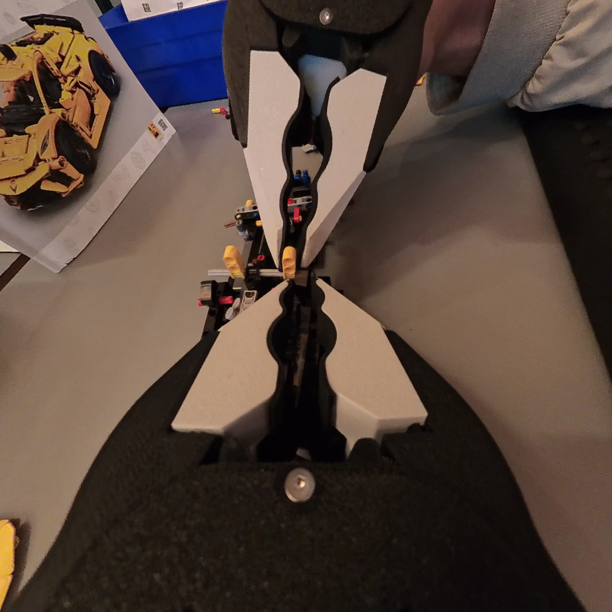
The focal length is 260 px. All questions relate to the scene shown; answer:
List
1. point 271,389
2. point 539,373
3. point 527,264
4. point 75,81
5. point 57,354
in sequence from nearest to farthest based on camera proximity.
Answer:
point 271,389
point 539,373
point 527,264
point 57,354
point 75,81

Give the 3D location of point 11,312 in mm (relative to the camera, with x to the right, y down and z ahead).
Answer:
(-282, 6, 246)

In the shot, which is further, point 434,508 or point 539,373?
point 539,373

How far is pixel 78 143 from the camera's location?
0.272 m

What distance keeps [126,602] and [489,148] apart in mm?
353

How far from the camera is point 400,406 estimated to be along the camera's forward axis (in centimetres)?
6.9

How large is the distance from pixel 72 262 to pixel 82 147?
0.408ft

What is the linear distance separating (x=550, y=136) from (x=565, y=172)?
0.050 m

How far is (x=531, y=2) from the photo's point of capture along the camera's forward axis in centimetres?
17.2

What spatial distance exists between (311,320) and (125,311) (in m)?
0.177

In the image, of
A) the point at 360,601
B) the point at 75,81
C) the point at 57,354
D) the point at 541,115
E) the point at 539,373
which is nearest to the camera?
the point at 360,601

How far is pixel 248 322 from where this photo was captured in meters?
0.099

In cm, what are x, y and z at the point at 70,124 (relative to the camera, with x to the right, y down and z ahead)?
(-24.3, -18.7, 26.5)

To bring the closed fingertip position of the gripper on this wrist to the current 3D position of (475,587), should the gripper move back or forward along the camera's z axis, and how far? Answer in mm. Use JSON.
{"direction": "back", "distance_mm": 114}

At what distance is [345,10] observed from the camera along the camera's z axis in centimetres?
11.1

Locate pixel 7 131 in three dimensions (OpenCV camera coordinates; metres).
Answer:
(-0.255, -0.149, 0.219)

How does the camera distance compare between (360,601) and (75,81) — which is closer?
(360,601)

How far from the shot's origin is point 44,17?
245 millimetres

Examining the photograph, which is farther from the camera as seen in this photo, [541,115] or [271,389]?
[541,115]

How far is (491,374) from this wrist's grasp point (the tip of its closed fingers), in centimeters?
12.1

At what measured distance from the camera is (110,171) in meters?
0.302

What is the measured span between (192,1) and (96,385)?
633 mm

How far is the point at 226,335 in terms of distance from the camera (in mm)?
93

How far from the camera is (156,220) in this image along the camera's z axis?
0.283m

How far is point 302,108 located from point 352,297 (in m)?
0.118

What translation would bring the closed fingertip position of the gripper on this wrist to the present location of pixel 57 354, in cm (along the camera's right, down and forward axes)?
(-20.4, 5.4, 5.8)

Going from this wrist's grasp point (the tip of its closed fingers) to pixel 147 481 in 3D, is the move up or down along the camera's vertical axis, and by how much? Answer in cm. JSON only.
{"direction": "down", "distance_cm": 5.1}
